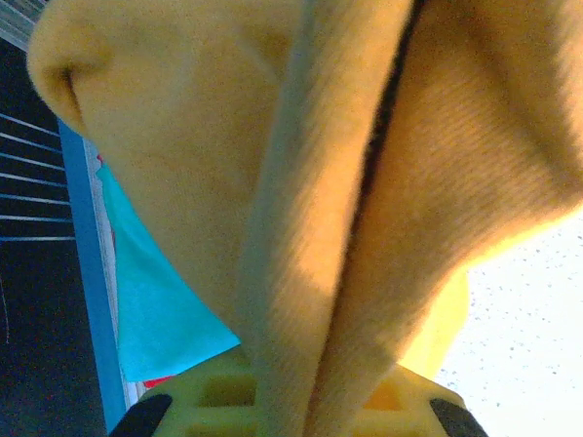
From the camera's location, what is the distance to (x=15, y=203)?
0.326 metres

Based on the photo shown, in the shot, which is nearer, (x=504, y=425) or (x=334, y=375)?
(x=334, y=375)

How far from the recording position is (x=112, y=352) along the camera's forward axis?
374 millimetres

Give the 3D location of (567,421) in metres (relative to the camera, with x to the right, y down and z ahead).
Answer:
(0.232, 0.170, 0.314)

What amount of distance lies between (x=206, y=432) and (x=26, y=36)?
431 millimetres

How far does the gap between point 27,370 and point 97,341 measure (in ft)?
0.248

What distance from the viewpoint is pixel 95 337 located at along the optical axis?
37.7 cm

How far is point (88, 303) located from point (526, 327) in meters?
0.412

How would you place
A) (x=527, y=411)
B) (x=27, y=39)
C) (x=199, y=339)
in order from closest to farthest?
(x=199, y=339)
(x=527, y=411)
(x=27, y=39)

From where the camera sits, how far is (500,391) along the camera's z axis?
0.322 metres

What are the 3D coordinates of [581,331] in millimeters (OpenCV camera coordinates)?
(245, 95, 316)

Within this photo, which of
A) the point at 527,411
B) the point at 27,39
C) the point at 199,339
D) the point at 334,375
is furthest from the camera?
the point at 27,39

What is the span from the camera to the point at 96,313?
0.379m

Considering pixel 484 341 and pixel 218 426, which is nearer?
pixel 218 426

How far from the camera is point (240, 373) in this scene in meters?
0.070

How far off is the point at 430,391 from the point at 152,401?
0.046 meters

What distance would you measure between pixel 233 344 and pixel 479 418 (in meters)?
0.226

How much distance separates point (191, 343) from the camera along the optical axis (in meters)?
0.274

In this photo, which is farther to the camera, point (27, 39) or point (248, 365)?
point (27, 39)

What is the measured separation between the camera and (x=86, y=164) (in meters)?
0.397

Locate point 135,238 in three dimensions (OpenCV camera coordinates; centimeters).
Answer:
(-11.7, 1.5, 28.4)

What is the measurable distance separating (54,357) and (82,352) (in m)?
0.034

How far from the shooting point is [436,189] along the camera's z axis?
0.054 metres
